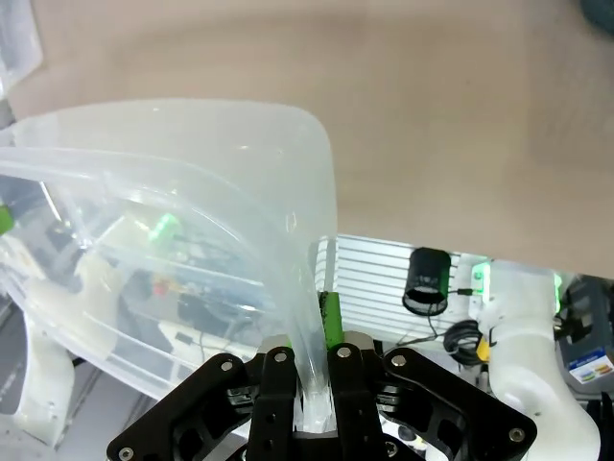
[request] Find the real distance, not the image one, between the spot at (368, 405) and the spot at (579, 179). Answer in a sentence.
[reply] The vector from the spot at (368, 405) to the spot at (579, 179) has a length of 36 centimeters.
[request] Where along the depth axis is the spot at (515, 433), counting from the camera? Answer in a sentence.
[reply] The camera sees the spot at (515, 433) at a depth of 7 centimeters.
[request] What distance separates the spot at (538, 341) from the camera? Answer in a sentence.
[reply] From the viewpoint of this photo, the spot at (538, 341) is 40 centimeters away.
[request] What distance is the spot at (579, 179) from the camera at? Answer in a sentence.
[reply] Relative to the camera, the spot at (579, 179) sits at a depth of 28 centimeters.
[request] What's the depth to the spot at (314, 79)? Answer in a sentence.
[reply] The spot at (314, 79) lies at roughly 32 centimeters from the camera.
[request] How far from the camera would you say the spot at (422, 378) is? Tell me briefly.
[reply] The spot at (422, 378) sits 9 centimeters from the camera.
